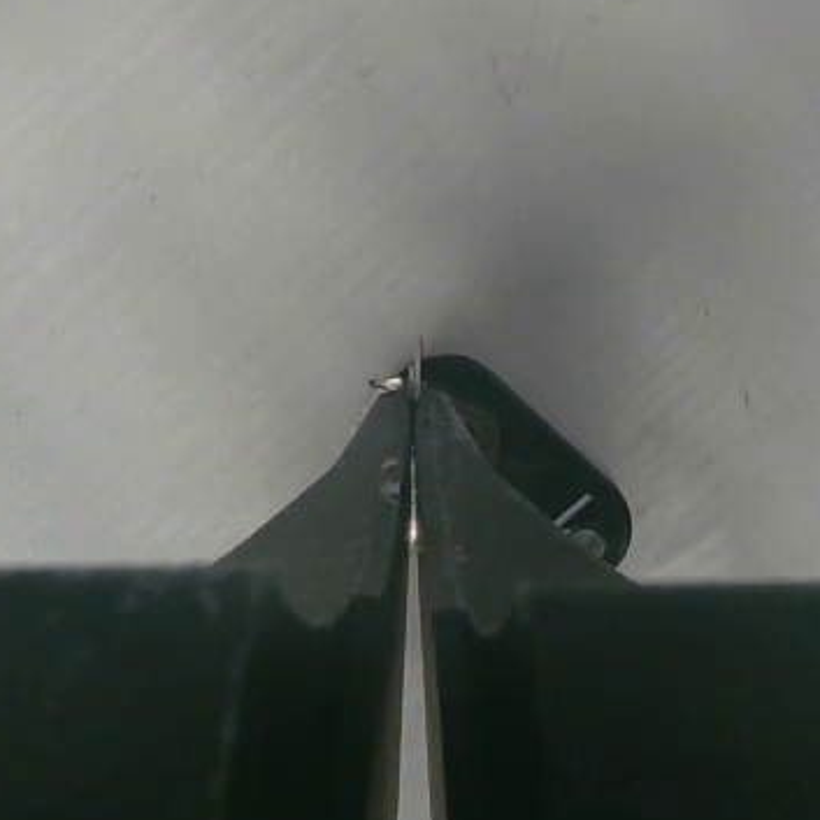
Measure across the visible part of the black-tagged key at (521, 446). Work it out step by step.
Real span ≈ 4.7 cm
Endpoints: (423, 358), (627, 542)
Span in pixels = sqrt((627 - 423)^2 + (542 - 358)^2) = 275 px
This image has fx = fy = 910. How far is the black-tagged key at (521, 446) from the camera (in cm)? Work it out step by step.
Distance from the camera = focal length * real span / span in pixels = 910 * 4.7 / 275 = 15.6 cm
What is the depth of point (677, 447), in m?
0.156
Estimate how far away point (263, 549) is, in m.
0.085
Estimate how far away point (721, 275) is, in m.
0.153
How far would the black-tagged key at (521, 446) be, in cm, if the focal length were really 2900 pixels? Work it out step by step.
Distance from the camera = focal length * real span / span in pixels = 2900 * 4.7 / 275 = 49.6 cm
